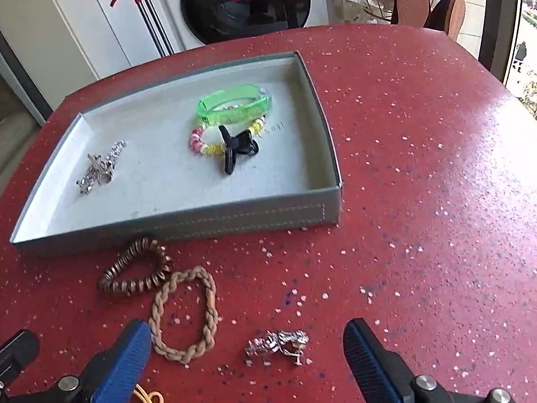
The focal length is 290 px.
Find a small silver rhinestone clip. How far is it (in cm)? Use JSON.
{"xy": [292, 343], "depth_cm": 15.2}
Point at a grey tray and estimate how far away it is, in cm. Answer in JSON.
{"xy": [164, 190], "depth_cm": 24.0}
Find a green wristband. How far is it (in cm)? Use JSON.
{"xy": [234, 110], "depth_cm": 24.6}
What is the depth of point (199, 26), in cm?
93.0
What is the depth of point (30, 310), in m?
0.217
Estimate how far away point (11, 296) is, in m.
0.234
